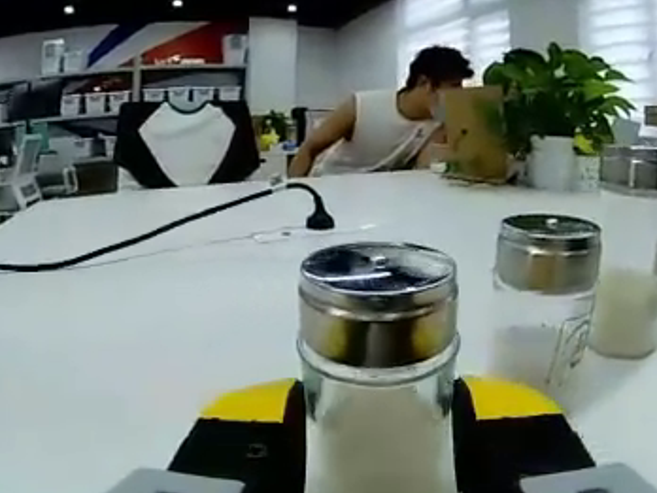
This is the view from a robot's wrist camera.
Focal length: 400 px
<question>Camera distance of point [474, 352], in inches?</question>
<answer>8.5 inches.</answer>
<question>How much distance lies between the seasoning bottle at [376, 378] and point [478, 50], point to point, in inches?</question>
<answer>138.0 inches.</answer>
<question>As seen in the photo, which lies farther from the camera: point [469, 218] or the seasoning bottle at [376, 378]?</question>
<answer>Point [469, 218].</answer>
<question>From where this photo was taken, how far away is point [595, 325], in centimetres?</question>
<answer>18.9 centimetres.</answer>
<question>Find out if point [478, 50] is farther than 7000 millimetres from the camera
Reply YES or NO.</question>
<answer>NO.</answer>
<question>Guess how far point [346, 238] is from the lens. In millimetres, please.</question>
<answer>468 millimetres.</answer>
